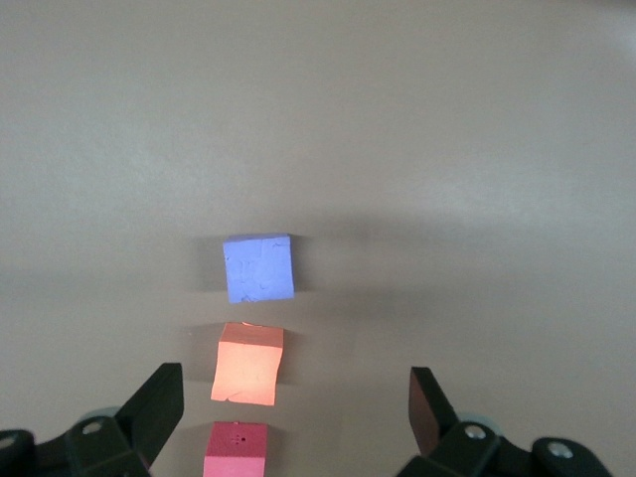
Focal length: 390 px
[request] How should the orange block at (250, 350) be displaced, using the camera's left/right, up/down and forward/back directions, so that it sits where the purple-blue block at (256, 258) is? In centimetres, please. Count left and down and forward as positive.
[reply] -0.7, -8.8, -0.9
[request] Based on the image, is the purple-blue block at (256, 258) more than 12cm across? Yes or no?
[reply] No
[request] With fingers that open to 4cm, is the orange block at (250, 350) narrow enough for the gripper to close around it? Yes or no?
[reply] No
